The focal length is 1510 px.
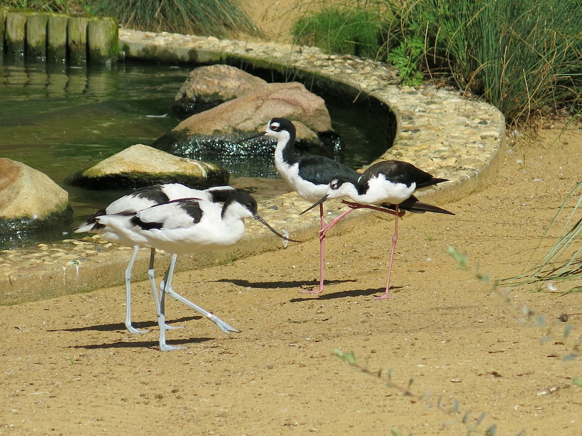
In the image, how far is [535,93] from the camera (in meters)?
18.8

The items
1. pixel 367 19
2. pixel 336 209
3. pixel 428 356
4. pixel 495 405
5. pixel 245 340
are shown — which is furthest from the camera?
pixel 367 19

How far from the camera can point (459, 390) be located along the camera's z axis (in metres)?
6.70

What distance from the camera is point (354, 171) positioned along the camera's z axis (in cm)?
1227

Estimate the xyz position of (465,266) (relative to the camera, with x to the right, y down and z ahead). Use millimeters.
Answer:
(477, 133, 4141)

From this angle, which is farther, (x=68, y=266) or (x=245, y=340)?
(x=68, y=266)

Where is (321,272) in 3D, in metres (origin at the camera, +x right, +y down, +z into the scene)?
(0.23, 0.42, 11.42)

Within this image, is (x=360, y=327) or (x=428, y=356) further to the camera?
(x=360, y=327)

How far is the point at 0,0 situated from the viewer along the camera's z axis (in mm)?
31312

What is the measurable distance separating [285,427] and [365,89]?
51.9ft

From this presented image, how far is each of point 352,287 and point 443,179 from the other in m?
1.07

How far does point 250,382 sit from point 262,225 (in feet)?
18.8

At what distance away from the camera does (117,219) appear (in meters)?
9.20

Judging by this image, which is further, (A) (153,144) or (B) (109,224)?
(A) (153,144)

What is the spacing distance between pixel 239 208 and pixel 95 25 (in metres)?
19.5

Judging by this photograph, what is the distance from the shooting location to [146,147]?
53.4 ft

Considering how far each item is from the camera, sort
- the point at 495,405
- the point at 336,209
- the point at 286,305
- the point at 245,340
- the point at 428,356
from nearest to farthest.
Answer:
1. the point at 495,405
2. the point at 428,356
3. the point at 245,340
4. the point at 286,305
5. the point at 336,209

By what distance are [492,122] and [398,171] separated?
7294mm

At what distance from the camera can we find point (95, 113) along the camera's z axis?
22.3 m

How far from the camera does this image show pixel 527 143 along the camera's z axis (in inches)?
728

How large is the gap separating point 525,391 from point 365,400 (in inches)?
27.9

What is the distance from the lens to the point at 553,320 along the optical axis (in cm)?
811

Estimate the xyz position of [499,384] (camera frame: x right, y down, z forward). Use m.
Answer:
(0.93, 0.74, 6.76)
